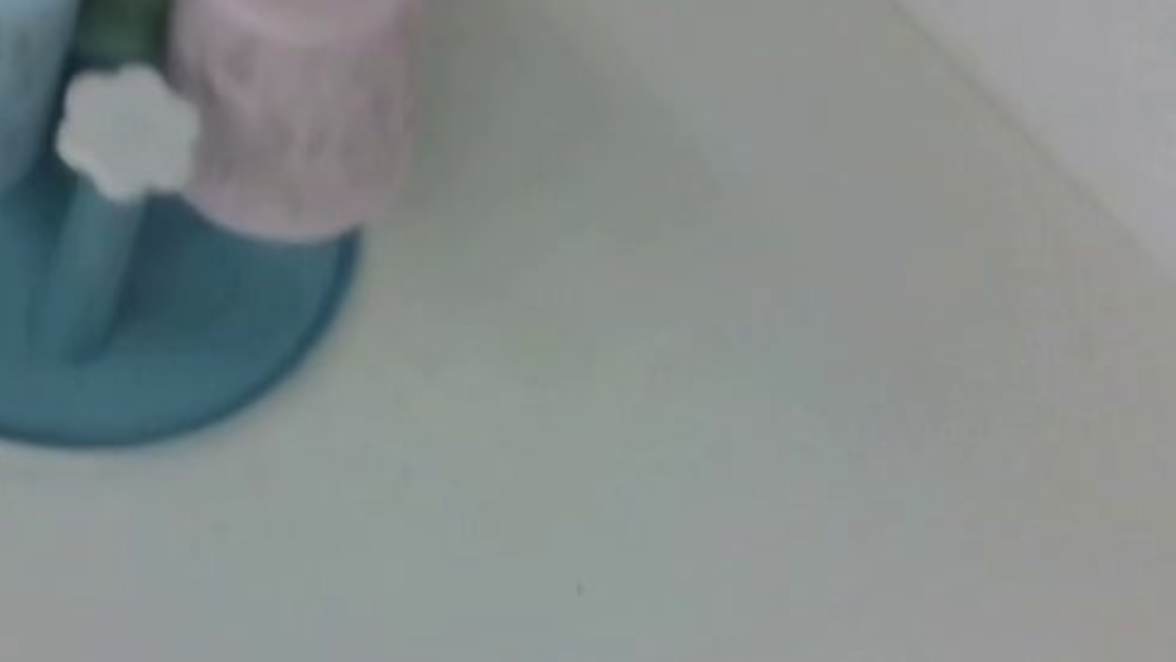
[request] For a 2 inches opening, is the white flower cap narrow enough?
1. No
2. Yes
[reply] 2.
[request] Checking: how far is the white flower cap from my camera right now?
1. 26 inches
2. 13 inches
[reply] 2.
